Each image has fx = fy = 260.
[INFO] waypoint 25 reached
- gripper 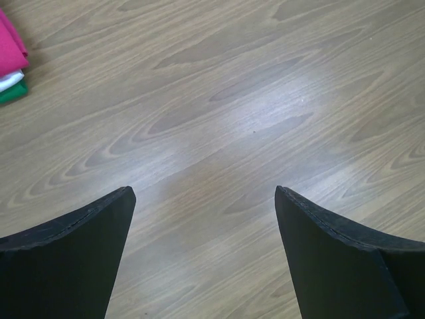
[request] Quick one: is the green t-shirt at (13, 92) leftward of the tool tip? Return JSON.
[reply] {"result": true}
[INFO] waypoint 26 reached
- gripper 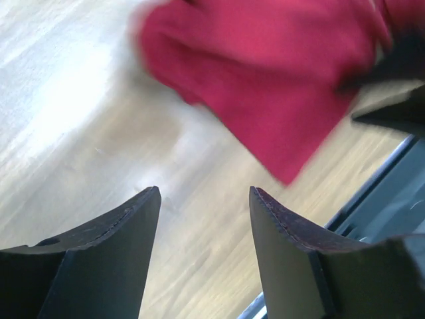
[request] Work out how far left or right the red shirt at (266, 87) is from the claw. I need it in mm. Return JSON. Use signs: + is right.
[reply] {"right_mm": 55}
